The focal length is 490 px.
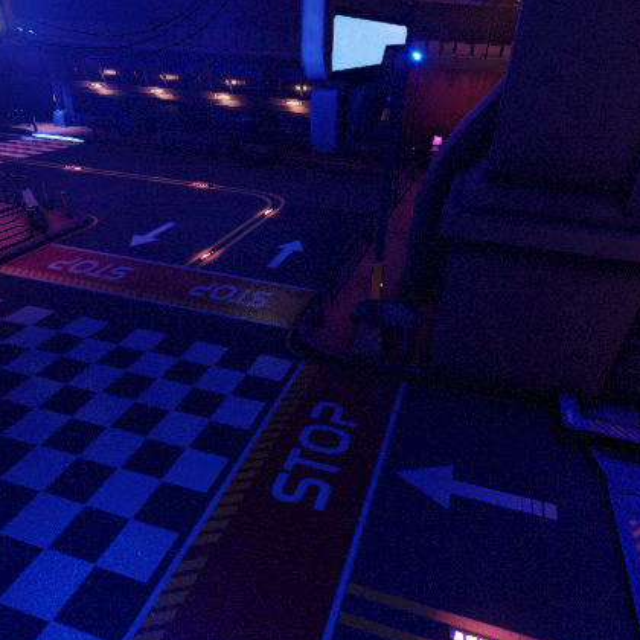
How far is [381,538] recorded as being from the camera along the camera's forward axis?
25.7ft

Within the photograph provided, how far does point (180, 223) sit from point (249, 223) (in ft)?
9.44

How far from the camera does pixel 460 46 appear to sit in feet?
95.8

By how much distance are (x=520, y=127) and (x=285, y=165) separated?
77.4ft

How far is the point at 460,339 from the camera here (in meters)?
11.2

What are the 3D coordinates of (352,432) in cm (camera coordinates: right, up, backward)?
(70, -241, -1015)

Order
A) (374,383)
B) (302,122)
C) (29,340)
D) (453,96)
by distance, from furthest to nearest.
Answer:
(302,122), (453,96), (29,340), (374,383)

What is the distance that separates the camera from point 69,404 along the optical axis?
34.9 ft

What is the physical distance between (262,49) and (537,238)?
28.8 m

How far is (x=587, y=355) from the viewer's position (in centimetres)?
1046

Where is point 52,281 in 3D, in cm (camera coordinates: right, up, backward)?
(-853, 116, -1595)

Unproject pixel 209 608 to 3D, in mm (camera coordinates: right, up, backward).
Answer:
(-1595, -4193, -6726)

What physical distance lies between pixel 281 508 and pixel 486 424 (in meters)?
4.98

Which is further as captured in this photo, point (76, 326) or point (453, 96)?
point (453, 96)

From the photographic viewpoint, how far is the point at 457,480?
29.6 ft

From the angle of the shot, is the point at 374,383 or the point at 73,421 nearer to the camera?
the point at 73,421

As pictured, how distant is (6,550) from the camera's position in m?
7.46

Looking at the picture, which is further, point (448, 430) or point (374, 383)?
point (374, 383)

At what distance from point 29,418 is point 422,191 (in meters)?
11.2

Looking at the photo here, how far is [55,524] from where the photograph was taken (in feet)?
25.9

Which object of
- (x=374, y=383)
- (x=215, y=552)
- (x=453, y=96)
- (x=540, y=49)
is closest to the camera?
(x=215, y=552)

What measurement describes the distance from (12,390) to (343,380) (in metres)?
7.51

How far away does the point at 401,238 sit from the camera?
20.2 m
